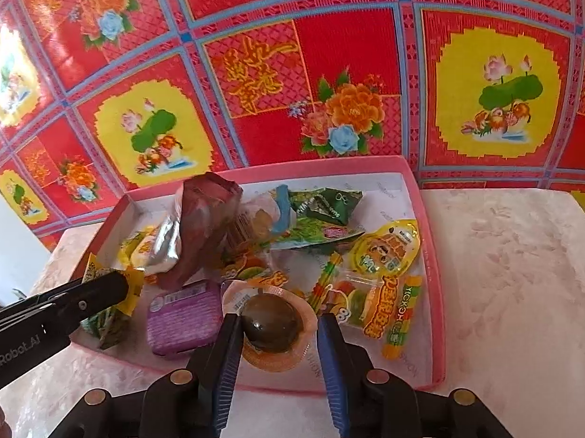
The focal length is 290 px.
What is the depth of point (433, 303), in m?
0.13
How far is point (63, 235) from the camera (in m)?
0.33
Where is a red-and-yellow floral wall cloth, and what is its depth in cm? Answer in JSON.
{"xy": [97, 64], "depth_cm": 17.1}
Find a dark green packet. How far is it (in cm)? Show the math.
Location: (329, 205)
Edge pixels: (289, 201), (353, 209)
Apparent span = sqrt((353 - 289)^2 + (209 - 201)^2) = 64 px
Real span: about 4.6 cm
Depth = focal length * real span / apparent span = 290 * 4.6 / 64 = 20.8 cm
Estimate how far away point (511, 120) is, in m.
0.16
